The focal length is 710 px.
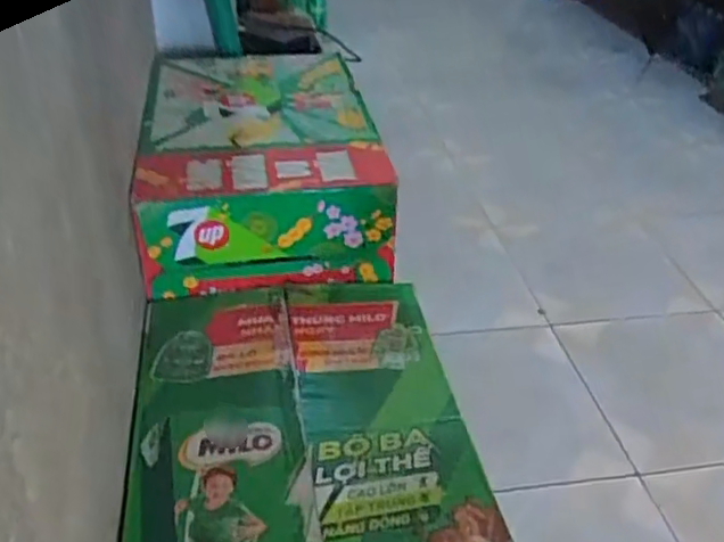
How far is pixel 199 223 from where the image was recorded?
62.1cm

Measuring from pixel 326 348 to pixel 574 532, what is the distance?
722 millimetres

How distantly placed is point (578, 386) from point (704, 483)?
0.296m

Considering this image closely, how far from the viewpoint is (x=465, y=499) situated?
0.489 metres

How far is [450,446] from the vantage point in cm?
53.2

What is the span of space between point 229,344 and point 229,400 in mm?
64

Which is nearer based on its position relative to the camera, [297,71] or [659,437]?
[297,71]

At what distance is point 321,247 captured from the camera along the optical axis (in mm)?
660

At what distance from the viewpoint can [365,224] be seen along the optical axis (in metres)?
0.651

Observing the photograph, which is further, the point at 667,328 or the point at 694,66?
the point at 694,66

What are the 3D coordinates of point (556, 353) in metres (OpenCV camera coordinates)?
(0.405, 0.172, 1.476)

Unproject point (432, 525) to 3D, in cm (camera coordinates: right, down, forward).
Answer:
(4.7, 17.0, 47.2)

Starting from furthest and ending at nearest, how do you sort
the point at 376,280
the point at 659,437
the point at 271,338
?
1. the point at 659,437
2. the point at 376,280
3. the point at 271,338

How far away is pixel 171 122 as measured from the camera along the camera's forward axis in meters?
0.732

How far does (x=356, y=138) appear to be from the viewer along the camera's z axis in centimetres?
70.1

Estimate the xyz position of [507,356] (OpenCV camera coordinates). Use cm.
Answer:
(30.0, 17.8, 146.2)

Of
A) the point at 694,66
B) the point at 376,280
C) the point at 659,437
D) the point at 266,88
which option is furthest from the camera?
the point at 694,66

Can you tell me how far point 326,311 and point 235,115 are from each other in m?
0.242

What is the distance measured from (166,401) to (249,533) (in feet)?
0.470

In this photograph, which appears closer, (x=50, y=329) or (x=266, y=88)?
(x=50, y=329)

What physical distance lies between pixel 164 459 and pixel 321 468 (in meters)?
0.115

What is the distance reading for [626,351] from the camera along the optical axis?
1.503 metres

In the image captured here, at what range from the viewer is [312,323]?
642 mm
